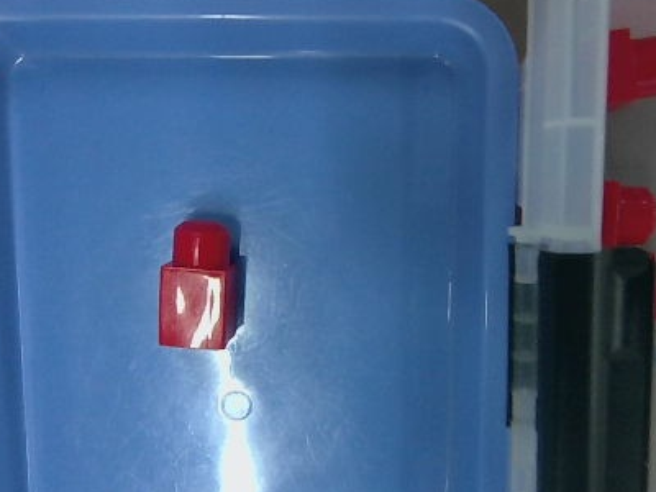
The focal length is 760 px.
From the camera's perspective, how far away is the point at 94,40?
34.4 cm

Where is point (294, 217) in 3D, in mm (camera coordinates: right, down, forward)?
(-16, -14, 364)

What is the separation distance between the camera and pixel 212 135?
360 mm

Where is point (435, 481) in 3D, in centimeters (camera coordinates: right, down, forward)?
(5.4, 11.8, 37.5)

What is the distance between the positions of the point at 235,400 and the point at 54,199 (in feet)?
0.422

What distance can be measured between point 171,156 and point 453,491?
0.214 meters

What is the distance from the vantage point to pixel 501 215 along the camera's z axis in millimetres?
332

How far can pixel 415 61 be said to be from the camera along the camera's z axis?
1.163 ft

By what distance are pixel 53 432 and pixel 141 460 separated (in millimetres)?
45

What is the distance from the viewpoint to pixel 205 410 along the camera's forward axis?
0.371m

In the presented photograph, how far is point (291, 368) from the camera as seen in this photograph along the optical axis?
37.0 cm

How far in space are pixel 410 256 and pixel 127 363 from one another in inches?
5.78

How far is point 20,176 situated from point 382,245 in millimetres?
173

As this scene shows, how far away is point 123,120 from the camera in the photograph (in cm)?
35.9

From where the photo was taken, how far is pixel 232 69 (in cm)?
35.4

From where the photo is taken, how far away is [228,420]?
0.372m

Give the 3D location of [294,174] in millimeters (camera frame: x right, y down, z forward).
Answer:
(-16, -34, 362)

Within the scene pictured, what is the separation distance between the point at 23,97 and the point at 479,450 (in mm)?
269
